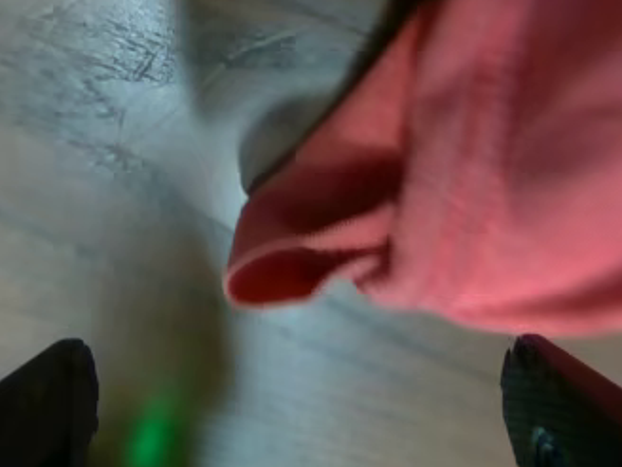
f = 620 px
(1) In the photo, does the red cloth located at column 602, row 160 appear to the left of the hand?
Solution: no
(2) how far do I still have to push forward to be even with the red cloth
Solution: Roughly 2 cm.
